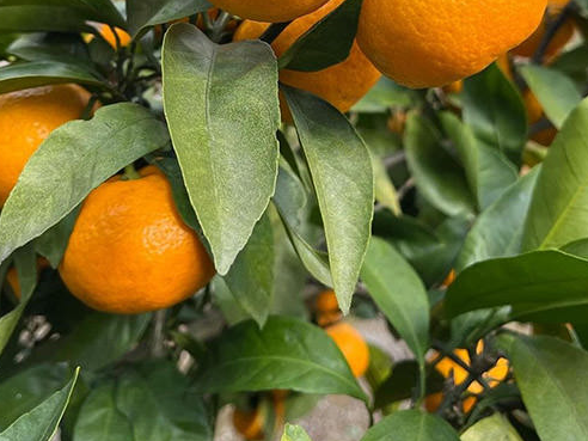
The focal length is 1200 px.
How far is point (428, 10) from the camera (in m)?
0.373
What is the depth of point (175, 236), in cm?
42.0
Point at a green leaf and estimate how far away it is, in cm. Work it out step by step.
Location: (221, 133)
Endpoints: (195, 28), (226, 271)
Size in pixels = sqrt((226 - 195)^2 + (271 - 28)^2) = 245 px
True size ≈ 7.4 cm
Distance = focal length * true size / size in pixels = 1200 * 7.4 / 245 = 36.2 cm
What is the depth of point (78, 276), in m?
0.424
